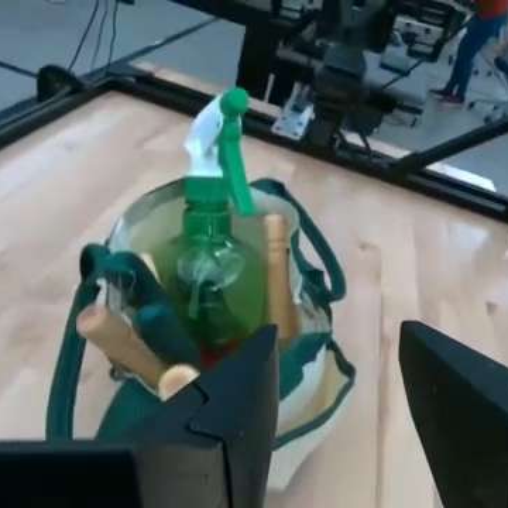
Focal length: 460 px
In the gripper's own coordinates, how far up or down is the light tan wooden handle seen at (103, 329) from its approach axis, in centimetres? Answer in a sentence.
Move the gripper 4.3 cm down.

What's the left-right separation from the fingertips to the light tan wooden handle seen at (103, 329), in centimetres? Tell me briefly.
About 9.5 cm left.

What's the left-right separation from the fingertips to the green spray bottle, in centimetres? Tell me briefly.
About 6.7 cm left.

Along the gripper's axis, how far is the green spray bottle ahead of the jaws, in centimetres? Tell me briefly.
About 19.7 cm along the axis.

